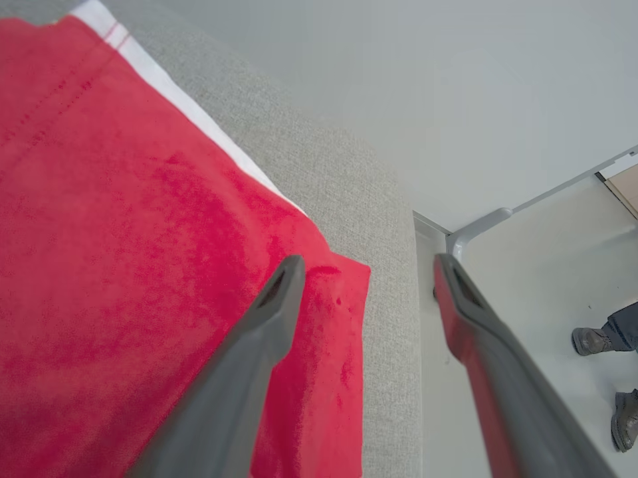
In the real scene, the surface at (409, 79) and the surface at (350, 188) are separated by 37.1 cm, point to point.
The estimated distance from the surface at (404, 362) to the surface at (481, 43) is 48.6 cm.
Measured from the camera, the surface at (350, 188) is 27.8 cm away.
